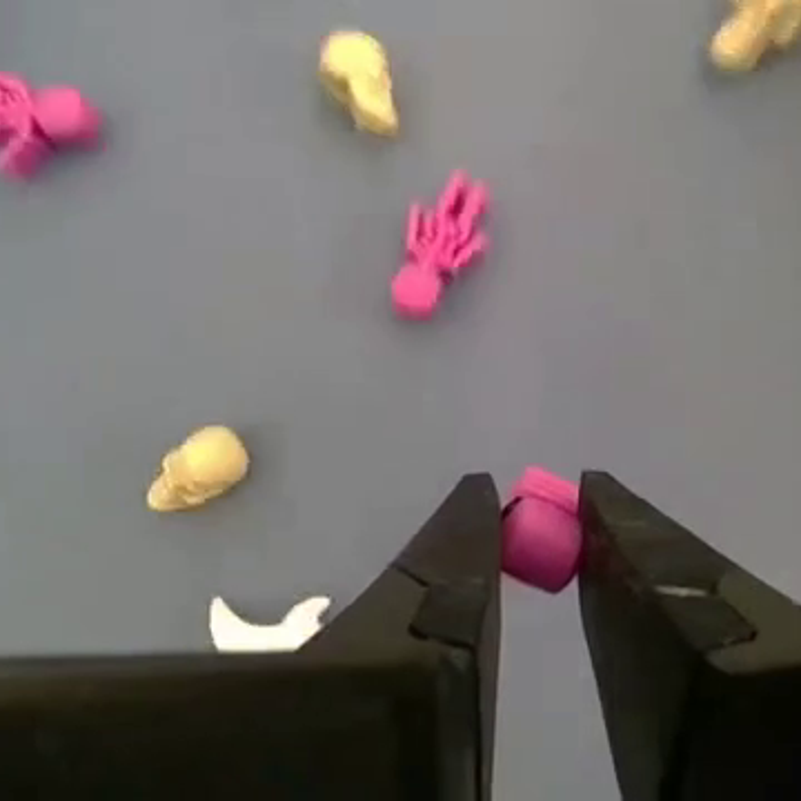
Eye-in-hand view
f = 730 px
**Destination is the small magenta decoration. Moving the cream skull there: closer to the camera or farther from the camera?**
Closer

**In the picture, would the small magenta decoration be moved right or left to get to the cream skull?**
Left

